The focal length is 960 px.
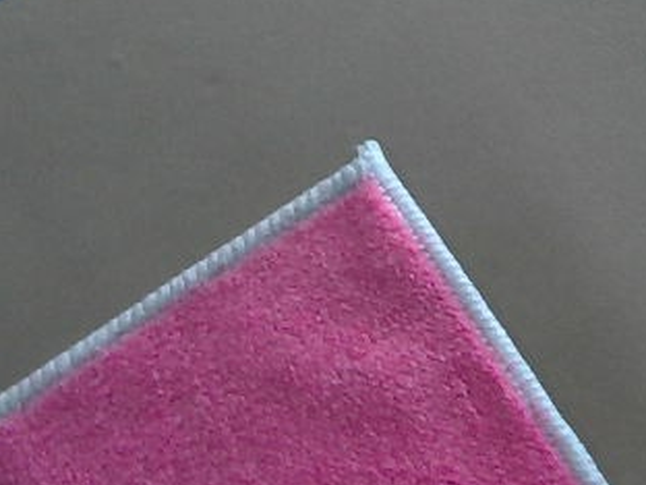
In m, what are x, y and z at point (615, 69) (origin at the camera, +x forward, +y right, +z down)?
(0.243, 0.077, -0.045)

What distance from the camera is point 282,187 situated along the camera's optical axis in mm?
261

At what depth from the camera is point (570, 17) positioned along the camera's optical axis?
246mm

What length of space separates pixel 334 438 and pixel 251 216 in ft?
0.20

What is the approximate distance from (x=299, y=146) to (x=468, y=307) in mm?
63

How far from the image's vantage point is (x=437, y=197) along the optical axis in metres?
0.25

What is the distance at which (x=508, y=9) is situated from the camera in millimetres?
250

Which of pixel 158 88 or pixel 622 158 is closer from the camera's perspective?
pixel 622 158

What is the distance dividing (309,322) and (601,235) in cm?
7.9

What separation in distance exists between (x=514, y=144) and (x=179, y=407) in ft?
0.37

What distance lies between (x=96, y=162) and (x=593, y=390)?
0.15 metres

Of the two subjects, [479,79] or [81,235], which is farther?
[81,235]

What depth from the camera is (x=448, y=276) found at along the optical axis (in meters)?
0.25

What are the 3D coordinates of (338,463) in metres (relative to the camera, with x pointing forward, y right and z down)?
(0.250, 0.004, 0.056)

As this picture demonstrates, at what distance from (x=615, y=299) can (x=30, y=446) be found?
0.525ft

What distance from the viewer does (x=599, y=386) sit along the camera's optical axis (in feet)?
0.79

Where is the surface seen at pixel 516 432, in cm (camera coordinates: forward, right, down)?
(24.1, 4.8, 4.7)

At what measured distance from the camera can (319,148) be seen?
0.26 metres

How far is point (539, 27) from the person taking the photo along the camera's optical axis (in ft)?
0.81

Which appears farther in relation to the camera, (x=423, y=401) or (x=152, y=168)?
(x=152, y=168)

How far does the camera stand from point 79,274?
272 mm
